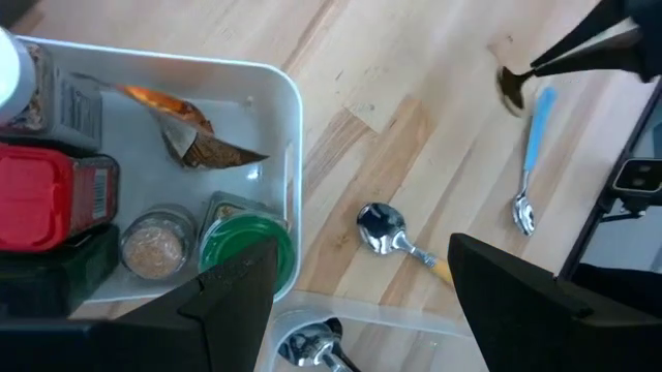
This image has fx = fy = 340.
> Moving sideways, through which edge could the red-lidded container @ (58,187) leave the frame after the shorter trip: right or left?
left
> Scanning the photo from its right edge to its left, does the centre come after or before the red-lidded container @ (58,187)?
before
